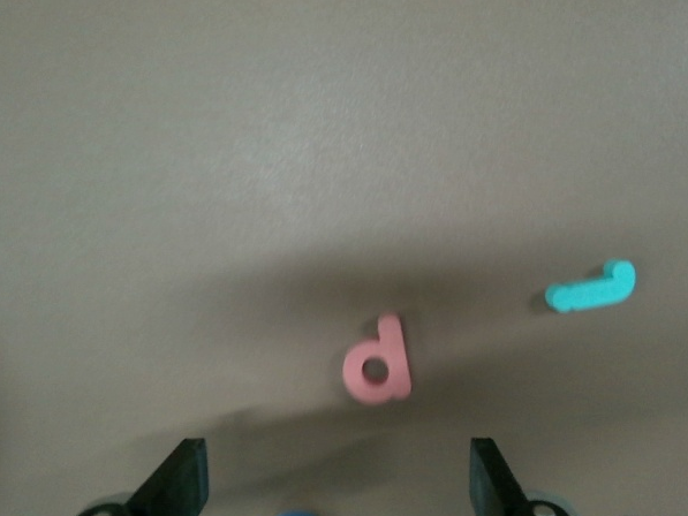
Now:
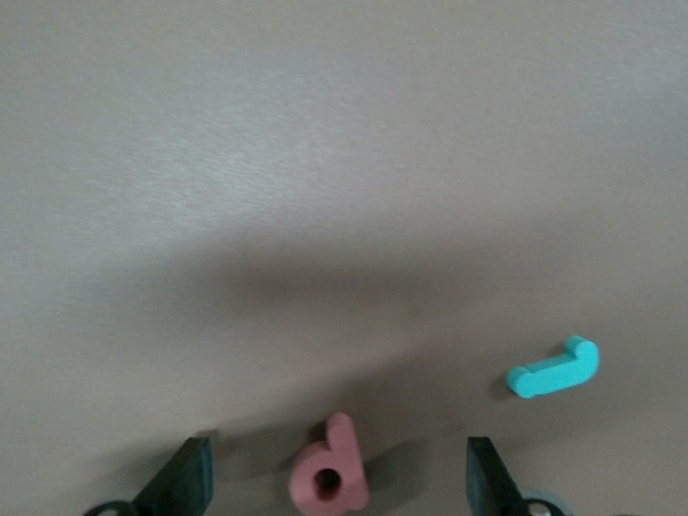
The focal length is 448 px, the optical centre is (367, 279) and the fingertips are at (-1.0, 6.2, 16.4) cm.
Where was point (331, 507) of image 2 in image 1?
[379, 391]
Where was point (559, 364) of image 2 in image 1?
[596, 281]
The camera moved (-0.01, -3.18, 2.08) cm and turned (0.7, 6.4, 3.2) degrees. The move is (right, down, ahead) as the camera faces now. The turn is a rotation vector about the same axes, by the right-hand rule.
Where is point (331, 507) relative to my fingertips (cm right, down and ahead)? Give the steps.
Match in image 1: (379, 391)
Lens distortion: small
With the camera's turn undone = (379, 391) rotated by (-0.7, -6.4, -3.2) degrees = (335, 398)
Parallax in y = 398 − 507 = -109 px
Pixels from centre = 398 − 279 = 119 px
Depth = (focal length × move down − pixels from centre × move ahead) / parallax = (448 × (-3.18) − 119 × 2.08) / (-109) = (-1424.64 − 247.52) / (-109) = -1672.16 / (-109) = 15.3 cm
Right of the camera = (x − centre x) × depth / focal length = (331 − 367) × 15.3 / 448 = -1.2 cm
Down from the camera = (y − centre y) × depth / focal length = (507 − 279) × 15.3 / 448 = 7.8 cm
From the fingertips = (right, down, depth) − fingertips = (-1.2, 7.8, 15.3) − (-1.0, 6.2, 16.4) = (-0.2, 1.6, -1.1) cm
If I closed now, would that point be between the fingertips? maybe
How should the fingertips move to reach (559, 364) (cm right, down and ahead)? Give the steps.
Match in image 1: (596, 281)
Lens distortion: small
With the camera's turn undone = (596, 281) rotated by (-0.7, -6.4, -3.2) degrees = (536, 275)
Parallax in y = 275 − 364 = -89 px
Pixels from centre = 275 − 279 = -4 px
Depth = (focal length × move down − pixels from centre × move ahead) / parallax = (448 × (-3.18) − (-4) × 2.08) / (-89) = (-1424.64 − (-8.32)) / (-89) = -1416.32 / (-89) = 15.9 cm
Right of the camera = (x − centre x) × depth / focal length = (559 − 367) × 15.9 / 448 = 6.8 cm
Down from the camera = (y − centre y) × depth / focal length = (364 − 279) × 15.9 / 448 = 3.0 cm
From the fingertips = (right, down, depth) − fingertips = (6.8, 3.0, 15.9) − (-1.0, 6.2, 16.4) = (7.8, -3.2, -0.5) cm
If I closed now, would that point be between the fingertips? no
